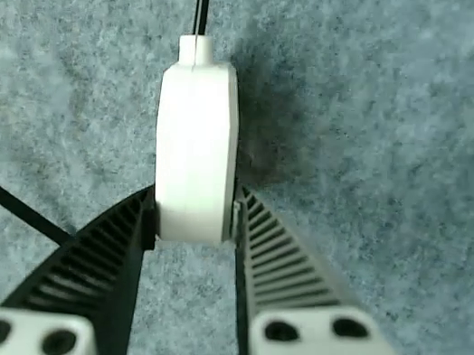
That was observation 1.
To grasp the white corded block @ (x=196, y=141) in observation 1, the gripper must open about 23 mm.
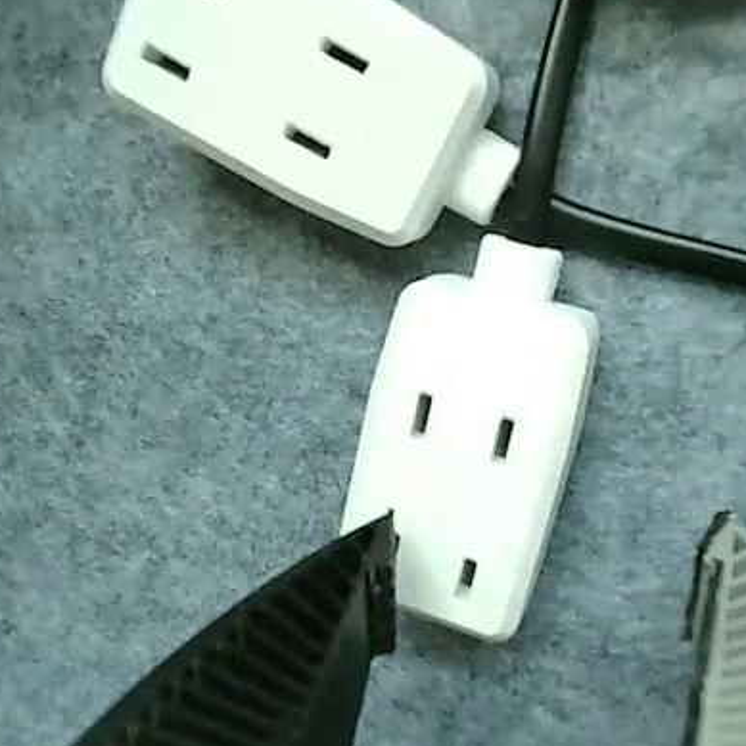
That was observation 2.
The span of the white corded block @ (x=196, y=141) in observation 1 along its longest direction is 61 mm.
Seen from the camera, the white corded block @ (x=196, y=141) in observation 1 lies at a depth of 115 mm.
